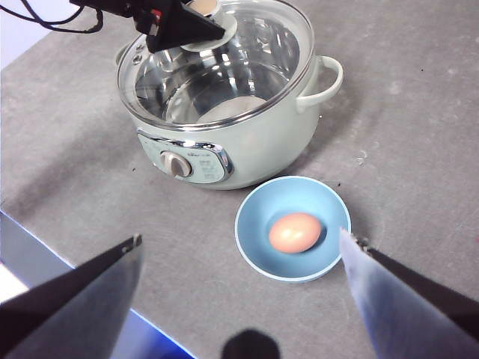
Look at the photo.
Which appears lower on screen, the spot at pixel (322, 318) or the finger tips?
The spot at pixel (322, 318).

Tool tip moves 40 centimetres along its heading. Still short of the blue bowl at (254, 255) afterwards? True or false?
False.

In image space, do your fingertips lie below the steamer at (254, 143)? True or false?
True.

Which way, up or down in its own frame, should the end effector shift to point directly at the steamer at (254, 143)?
down

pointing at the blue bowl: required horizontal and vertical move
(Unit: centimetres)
1.1 to the right, then 13.6 down

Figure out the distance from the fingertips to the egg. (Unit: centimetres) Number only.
24.0

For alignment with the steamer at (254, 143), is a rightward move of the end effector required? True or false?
True.

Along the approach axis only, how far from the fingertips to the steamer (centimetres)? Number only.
23.8

